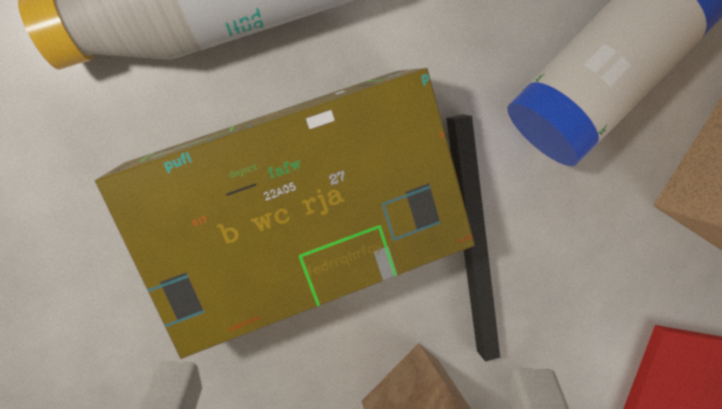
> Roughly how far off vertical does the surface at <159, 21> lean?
60°.
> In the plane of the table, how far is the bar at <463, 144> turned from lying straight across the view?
80°.
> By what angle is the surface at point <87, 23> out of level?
26°.
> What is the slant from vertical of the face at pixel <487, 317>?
90°.
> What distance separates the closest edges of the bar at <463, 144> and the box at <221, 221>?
0.012 meters.
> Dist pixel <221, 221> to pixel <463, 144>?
0.133 meters.
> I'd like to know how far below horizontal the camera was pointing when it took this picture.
72°.
